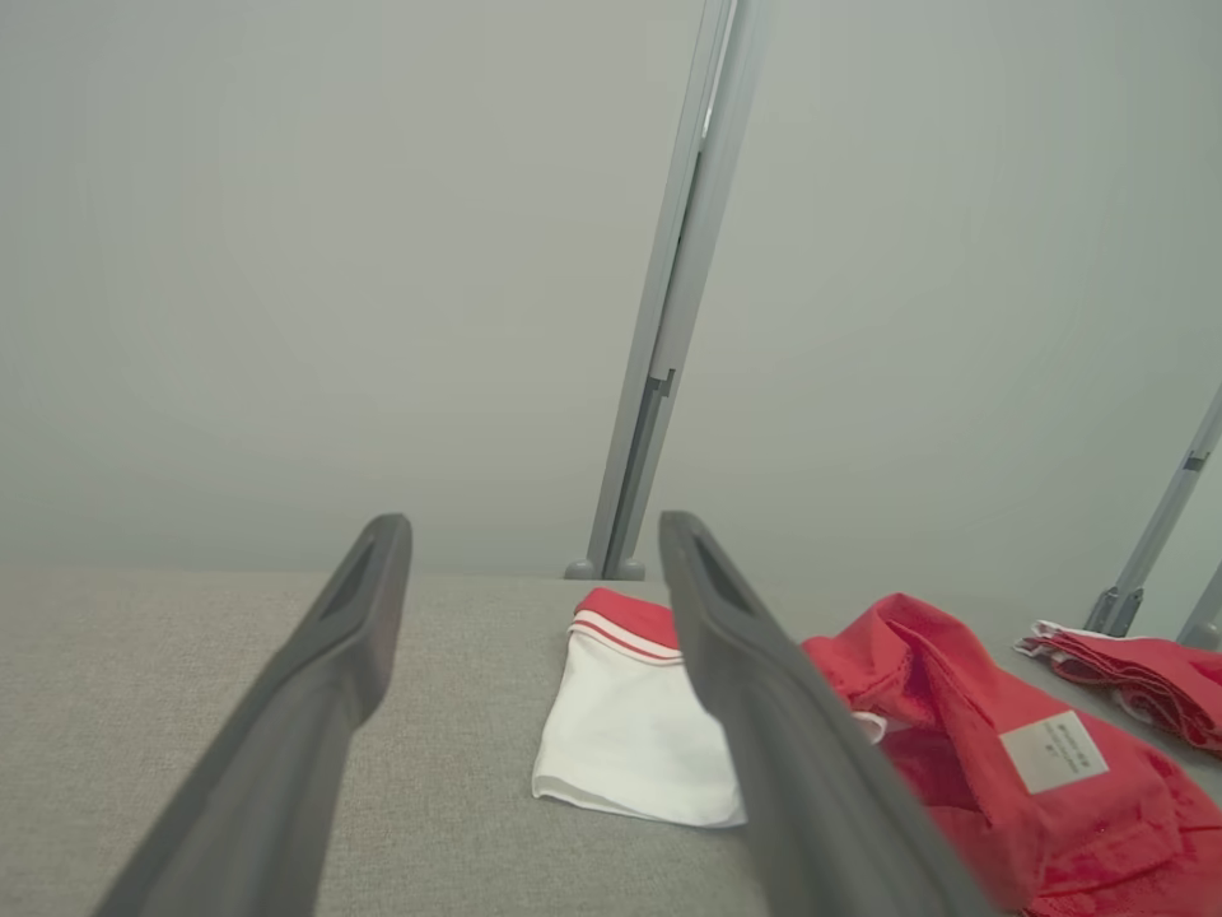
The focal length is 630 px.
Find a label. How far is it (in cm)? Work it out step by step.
Position in the image: (1050, 746)
Endpoints: (1016, 766), (1091, 740)
Size in pixels = √((1091 - 1016)² + (766 - 740)²) = 79 px
True size ≈ 3.1 cm
Depth = focal length · true size / size in pixels = 630 · 3.1 / 79 = 24.7 cm
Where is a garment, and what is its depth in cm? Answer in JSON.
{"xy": [1198, 692], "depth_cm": 38.0}
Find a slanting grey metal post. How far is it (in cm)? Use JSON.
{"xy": [1119, 600], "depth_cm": 102.1}
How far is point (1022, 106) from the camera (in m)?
0.72
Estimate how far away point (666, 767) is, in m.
0.29
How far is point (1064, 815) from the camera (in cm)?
24.1
